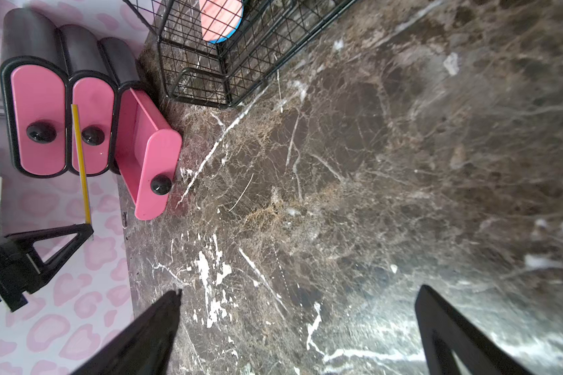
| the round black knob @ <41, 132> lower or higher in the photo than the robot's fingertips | higher |
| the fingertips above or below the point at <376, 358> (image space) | above |
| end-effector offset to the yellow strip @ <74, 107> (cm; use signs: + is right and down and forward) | (-33.5, -2.3, +29.1) |
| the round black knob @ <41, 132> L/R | left |
